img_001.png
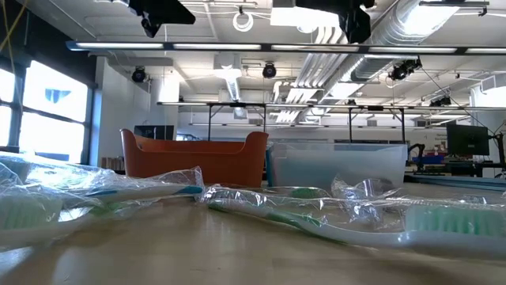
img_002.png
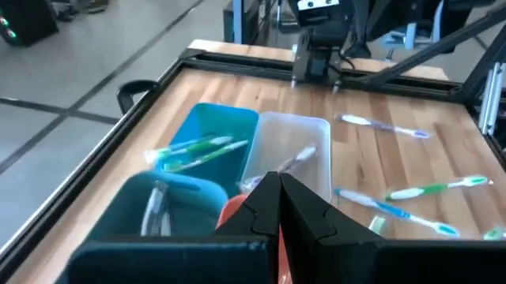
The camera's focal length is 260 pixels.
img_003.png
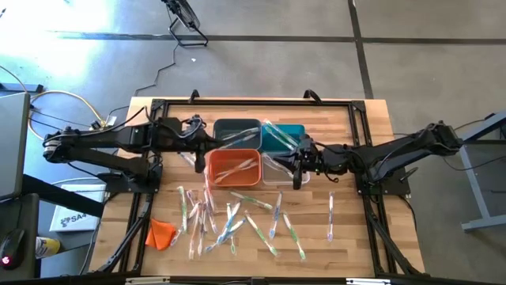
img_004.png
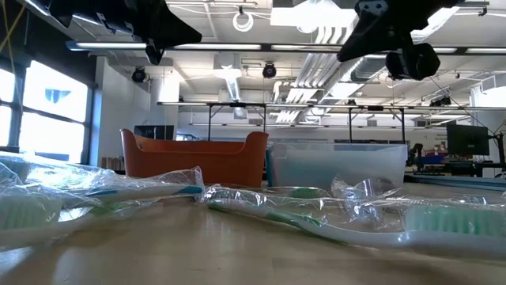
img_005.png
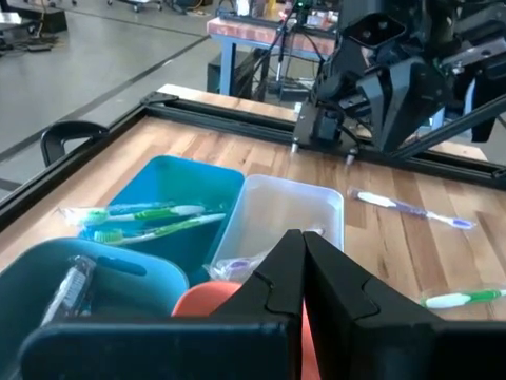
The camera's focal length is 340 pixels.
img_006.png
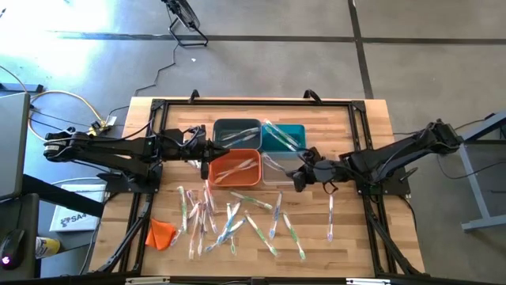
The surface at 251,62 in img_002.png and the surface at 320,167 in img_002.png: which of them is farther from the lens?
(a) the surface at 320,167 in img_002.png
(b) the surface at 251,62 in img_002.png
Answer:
(b) the surface at 251,62 in img_002.png
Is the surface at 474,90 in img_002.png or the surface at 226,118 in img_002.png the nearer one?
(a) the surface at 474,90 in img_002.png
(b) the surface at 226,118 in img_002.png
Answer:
(b) the surface at 226,118 in img_002.png
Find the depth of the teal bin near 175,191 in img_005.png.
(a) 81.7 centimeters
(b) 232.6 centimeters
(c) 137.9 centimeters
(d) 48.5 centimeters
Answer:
(d) 48.5 centimeters
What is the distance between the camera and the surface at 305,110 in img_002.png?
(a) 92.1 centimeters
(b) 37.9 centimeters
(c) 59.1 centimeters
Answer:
(c) 59.1 centimeters
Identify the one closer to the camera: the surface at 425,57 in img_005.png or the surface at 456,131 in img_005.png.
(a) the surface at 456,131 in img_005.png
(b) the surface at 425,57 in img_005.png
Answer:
(b) the surface at 425,57 in img_005.png
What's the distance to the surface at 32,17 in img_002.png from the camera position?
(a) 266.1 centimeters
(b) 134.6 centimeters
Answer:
(a) 266.1 centimeters
